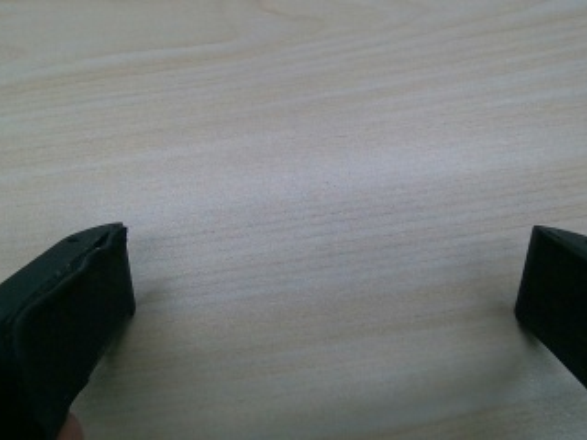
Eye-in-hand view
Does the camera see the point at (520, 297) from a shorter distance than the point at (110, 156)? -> Yes.
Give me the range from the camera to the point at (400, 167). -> 0.115 m.
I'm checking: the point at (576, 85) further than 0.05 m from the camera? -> Yes.
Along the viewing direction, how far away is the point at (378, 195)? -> 0.111 m.
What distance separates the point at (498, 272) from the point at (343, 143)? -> 0.054 m.
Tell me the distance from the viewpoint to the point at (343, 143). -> 0.118 m.
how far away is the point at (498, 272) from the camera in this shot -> 0.102 m.
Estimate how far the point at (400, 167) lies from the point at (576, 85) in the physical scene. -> 0.069 m.
